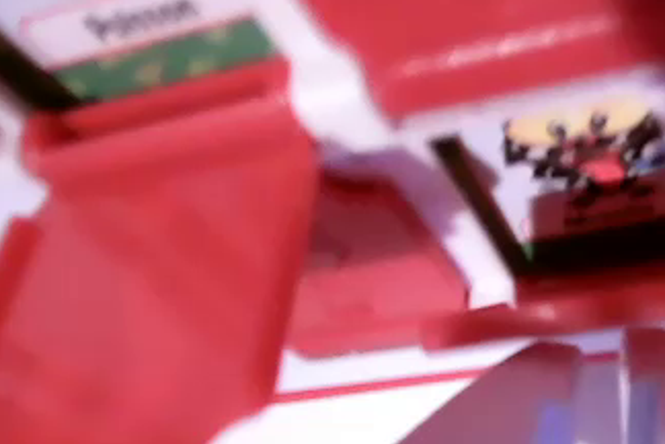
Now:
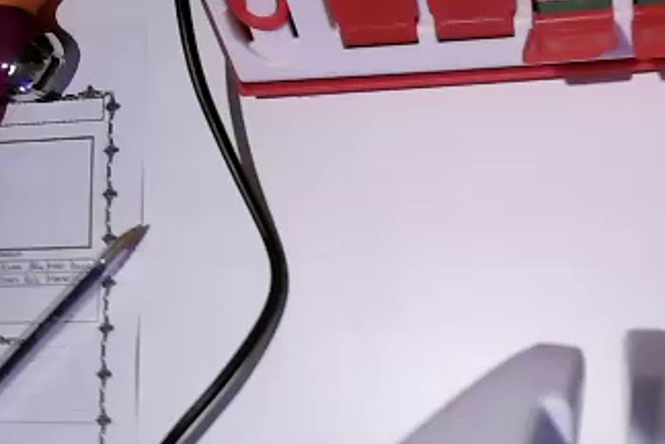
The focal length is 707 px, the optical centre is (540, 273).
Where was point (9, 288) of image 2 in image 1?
out of view
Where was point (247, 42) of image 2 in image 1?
hidden
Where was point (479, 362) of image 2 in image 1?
out of view
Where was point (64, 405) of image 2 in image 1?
out of view
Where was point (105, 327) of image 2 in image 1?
out of view
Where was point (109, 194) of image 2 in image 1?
out of view
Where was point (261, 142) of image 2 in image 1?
out of view
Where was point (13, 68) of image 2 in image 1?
out of view
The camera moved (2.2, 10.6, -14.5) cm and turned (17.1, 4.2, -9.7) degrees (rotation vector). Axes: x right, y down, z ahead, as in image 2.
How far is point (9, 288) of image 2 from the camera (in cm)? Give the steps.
Match in image 1: out of view, so can't triangulate
Depth by eye: about 26.1 cm
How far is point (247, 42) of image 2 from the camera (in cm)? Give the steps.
Match in image 1: hidden, so can't triangulate
Depth by eye: about 23.4 cm
